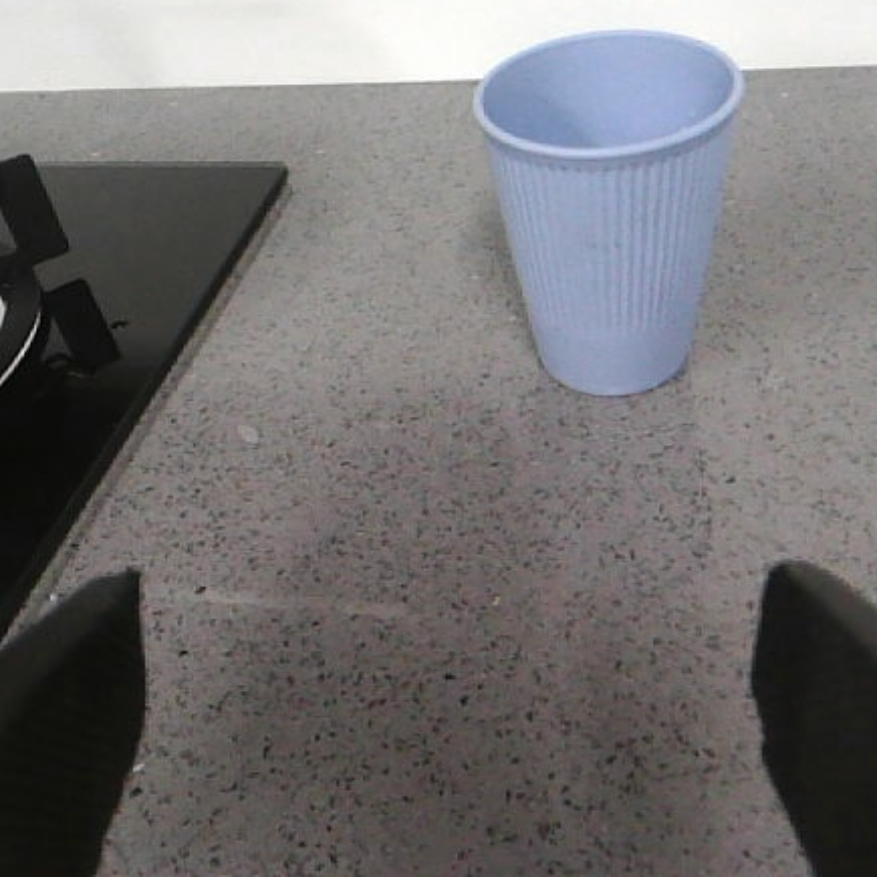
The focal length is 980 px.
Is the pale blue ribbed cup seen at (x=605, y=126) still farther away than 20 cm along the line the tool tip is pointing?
yes
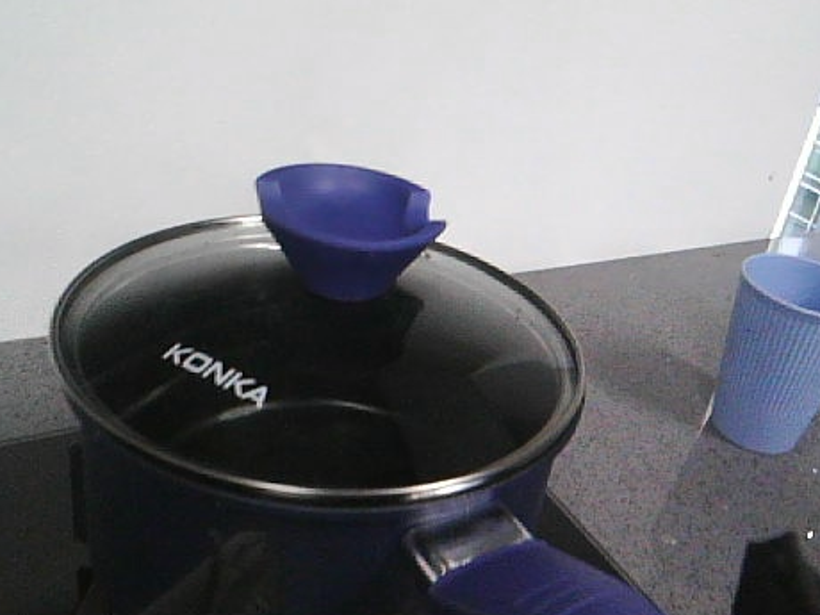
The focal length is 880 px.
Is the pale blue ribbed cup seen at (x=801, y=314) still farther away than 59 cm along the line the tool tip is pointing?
no
